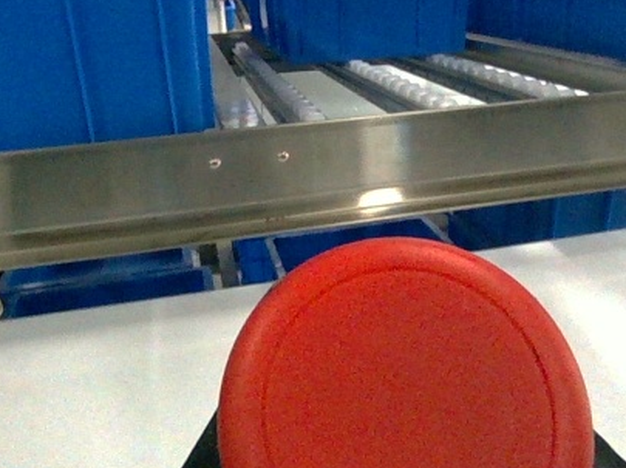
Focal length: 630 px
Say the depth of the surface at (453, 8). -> Depth: 99.2 centimetres.
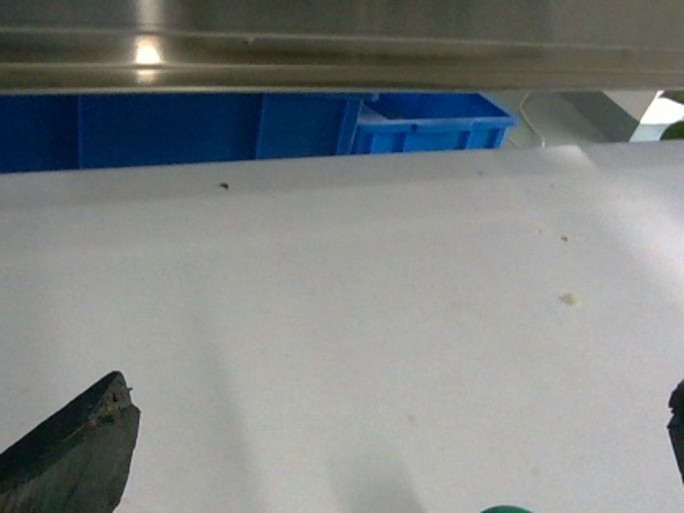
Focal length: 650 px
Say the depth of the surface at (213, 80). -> Depth: 34.7 centimetres.
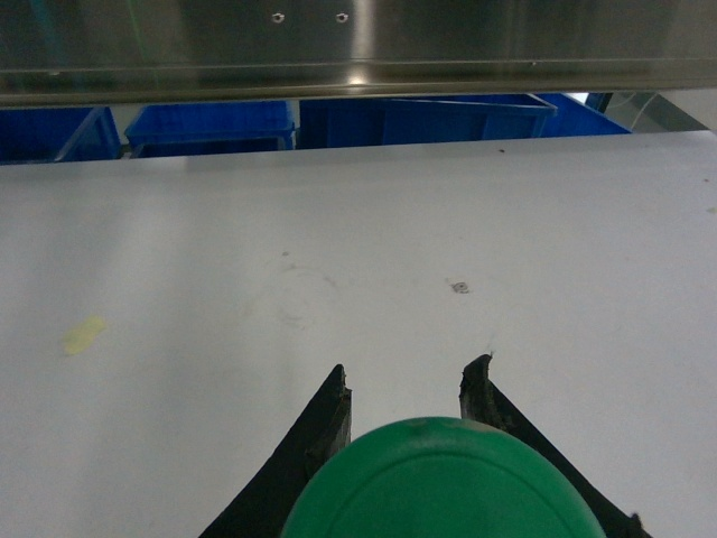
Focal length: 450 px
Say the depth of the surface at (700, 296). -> Depth: 39.9 centimetres.
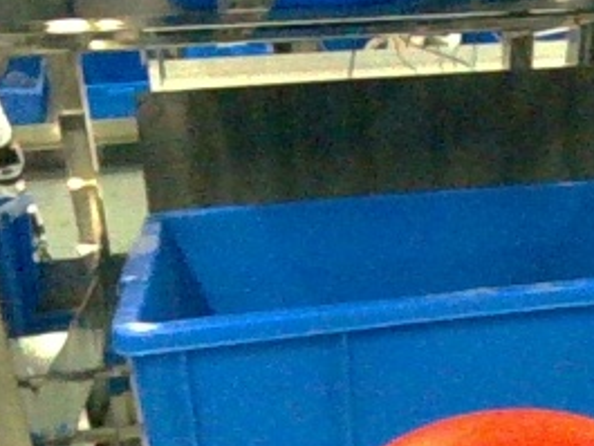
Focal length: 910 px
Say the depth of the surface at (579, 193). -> Depth: 89.1 centimetres.
